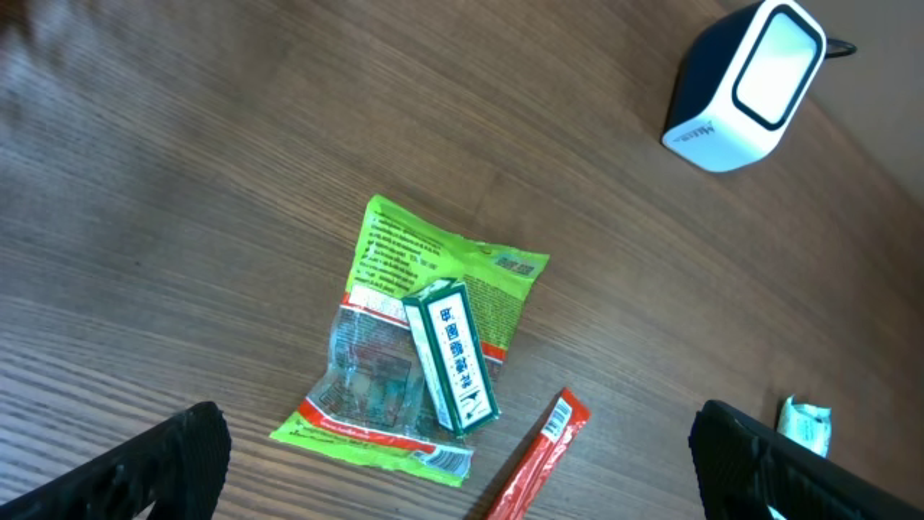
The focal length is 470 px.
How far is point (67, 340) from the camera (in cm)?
24.7
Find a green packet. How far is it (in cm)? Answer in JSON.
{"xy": [364, 419], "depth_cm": 28.2}
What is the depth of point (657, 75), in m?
0.43
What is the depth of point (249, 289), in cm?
28.5
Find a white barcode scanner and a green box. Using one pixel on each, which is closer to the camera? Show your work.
White barcode scanner: pixel (755, 57), depth ~ 37.2 cm
Green box: pixel (438, 308), depth ~ 28.4 cm
Compare the depths: 28.4 < 37.2
Closer: green box
